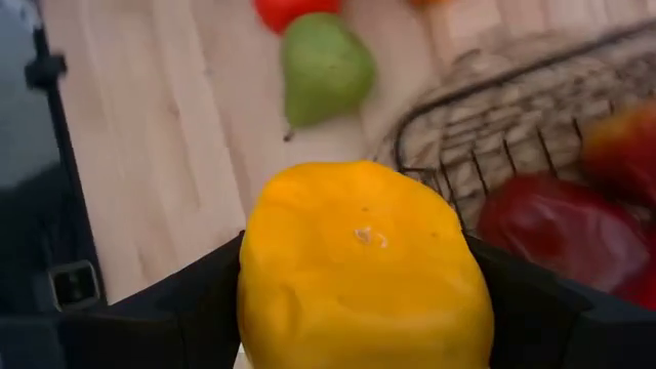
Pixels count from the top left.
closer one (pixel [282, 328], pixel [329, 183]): Pixel [282, 328]
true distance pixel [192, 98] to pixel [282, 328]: 0.329 m
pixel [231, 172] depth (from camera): 0.335 m
